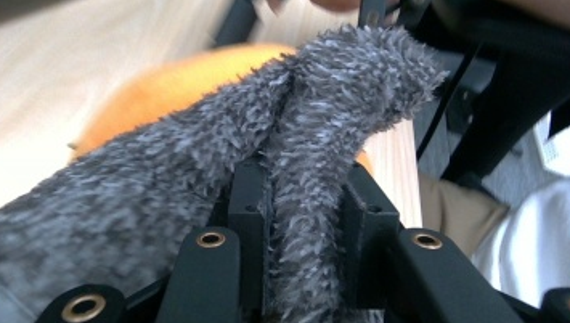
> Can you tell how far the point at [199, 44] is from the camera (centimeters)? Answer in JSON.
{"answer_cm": 27.6}
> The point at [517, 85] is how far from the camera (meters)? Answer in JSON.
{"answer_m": 0.402}
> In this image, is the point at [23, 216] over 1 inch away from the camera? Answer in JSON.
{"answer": true}
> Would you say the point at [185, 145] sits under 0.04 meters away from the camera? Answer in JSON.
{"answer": false}
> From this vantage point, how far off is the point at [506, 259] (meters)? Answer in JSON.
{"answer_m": 0.311}
